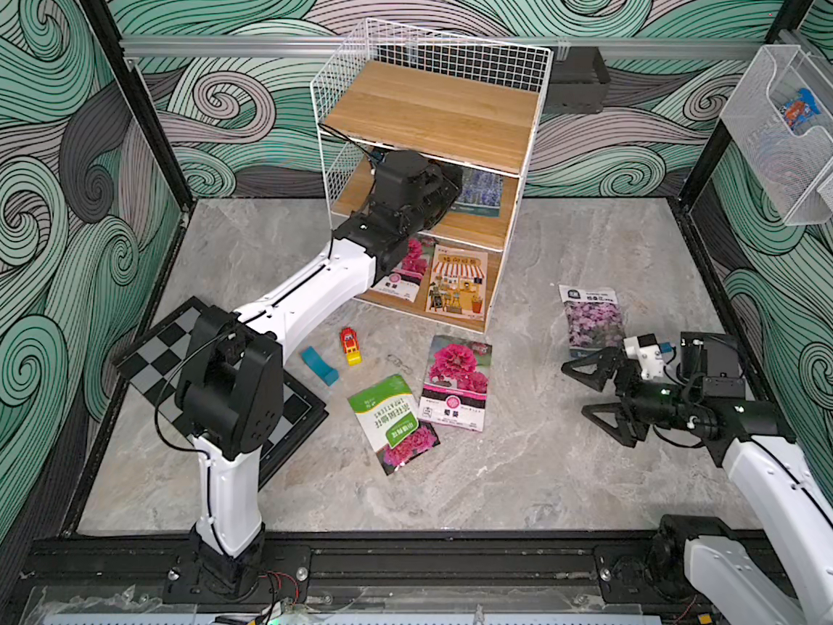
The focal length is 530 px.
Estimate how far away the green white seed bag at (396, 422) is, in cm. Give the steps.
Edges: (376, 384), (415, 461)
Real span ≈ 14.8 cm
Span in pixels = √((415 - 376)² + (461 - 384)²) = 86 px
Depth = focal length × real span / span in pixels = 530 × 14.8 / 86 = 91.2 cm
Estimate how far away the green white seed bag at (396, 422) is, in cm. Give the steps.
Edges: (368, 436), (423, 409)
Real span ≈ 10.3 cm
Span in pixels = √((423 - 368)² + (436 - 409)²) = 61 px
Depth = focal length × real span / span in pixels = 530 × 10.3 / 61 = 89.5 cm
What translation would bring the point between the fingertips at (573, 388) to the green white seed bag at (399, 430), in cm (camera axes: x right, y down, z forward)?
-26.5, 9.4, 8.6
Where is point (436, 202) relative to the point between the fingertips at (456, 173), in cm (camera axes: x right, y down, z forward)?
-3.8, 5.4, -10.1
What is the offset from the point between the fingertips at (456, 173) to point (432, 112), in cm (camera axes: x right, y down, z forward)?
-4.3, -8.0, -8.0
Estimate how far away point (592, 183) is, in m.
1.253
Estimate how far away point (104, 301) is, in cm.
96.5
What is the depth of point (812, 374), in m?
0.894
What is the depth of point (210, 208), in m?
1.221
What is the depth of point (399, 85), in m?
0.832
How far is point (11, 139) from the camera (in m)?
0.744
